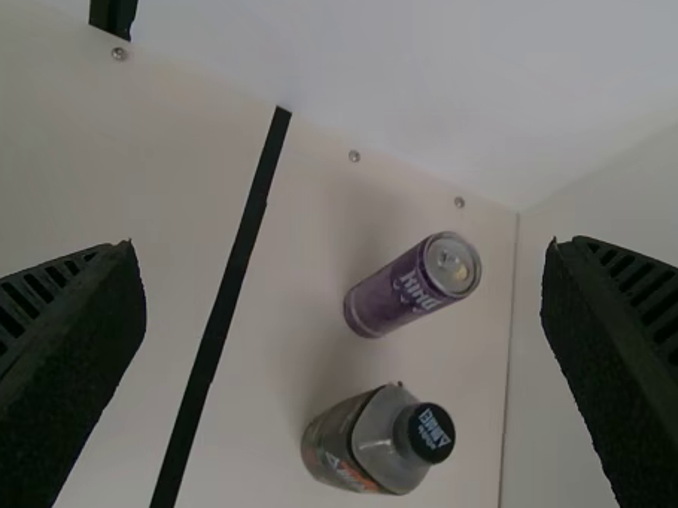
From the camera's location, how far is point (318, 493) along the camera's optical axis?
51.1 cm

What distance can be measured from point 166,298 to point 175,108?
19.2 cm

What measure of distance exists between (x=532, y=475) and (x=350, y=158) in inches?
14.58

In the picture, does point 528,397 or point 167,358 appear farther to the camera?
point 528,397

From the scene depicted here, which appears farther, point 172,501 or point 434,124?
point 434,124

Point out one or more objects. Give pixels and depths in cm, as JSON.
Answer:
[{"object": "upright can", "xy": [409, 286], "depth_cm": 47.2}]

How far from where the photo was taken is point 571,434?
52.6 centimetres

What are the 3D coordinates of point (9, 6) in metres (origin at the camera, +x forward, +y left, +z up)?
(0.544, 0.302, 0.227)

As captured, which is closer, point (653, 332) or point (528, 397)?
point (653, 332)

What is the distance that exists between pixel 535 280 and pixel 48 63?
53.4 centimetres

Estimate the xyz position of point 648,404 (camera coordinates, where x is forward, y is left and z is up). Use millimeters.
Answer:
(71, -38, -19)

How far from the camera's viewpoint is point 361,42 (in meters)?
0.524

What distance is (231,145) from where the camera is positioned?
1.931 ft

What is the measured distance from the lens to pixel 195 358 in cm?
50.8

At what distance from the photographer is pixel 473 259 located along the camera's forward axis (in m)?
0.471

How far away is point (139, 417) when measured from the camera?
0.476m

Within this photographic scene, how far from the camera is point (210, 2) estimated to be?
1.699ft

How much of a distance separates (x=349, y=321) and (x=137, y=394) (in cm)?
19.6
